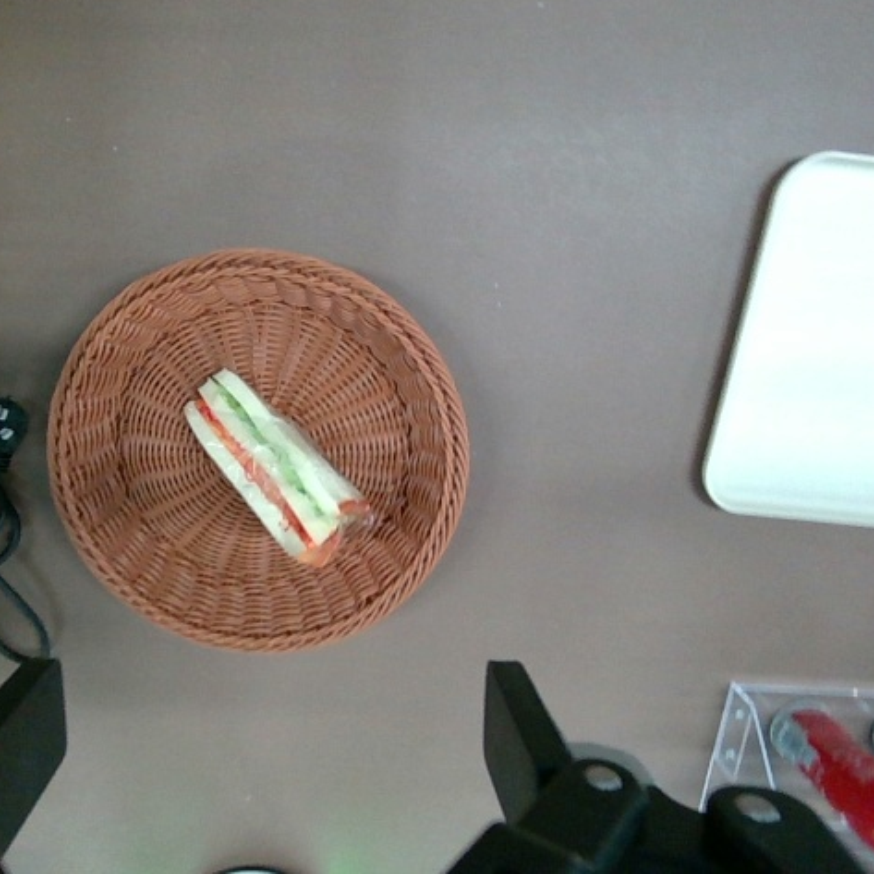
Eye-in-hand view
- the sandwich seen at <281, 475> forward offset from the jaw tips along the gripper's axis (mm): 291
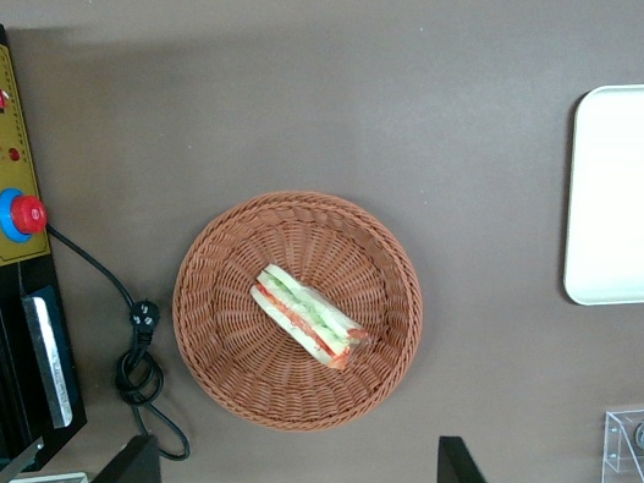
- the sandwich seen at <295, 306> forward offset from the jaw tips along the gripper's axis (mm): 362
